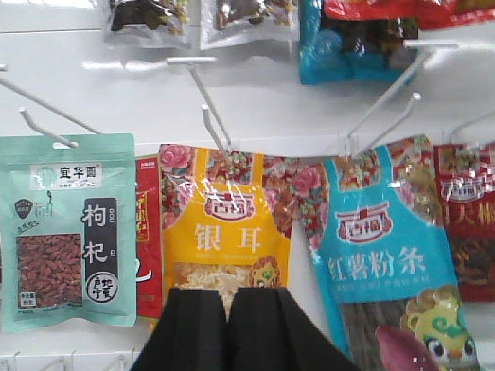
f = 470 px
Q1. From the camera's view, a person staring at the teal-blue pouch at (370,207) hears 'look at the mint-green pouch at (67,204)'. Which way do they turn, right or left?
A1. Left.

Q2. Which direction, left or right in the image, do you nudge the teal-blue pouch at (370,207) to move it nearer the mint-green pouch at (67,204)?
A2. Left.

